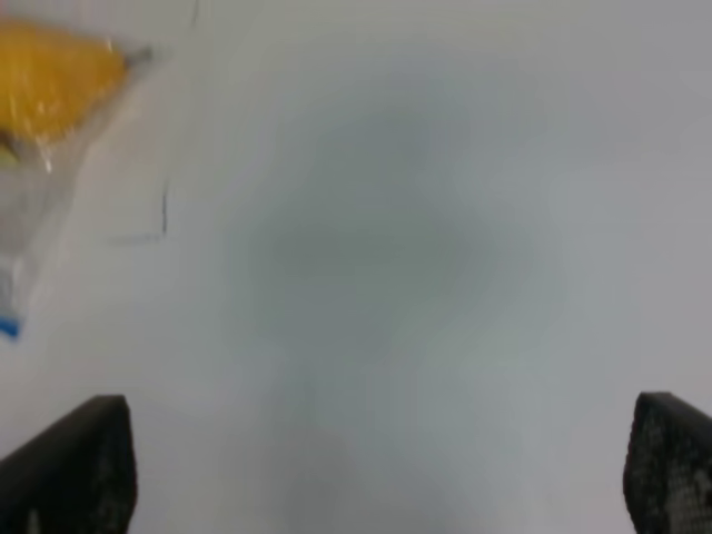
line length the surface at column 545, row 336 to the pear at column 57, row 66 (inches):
14.9
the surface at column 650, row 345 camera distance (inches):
16.0
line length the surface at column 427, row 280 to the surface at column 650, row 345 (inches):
5.4
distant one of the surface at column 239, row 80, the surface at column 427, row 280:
surface at column 239, row 80
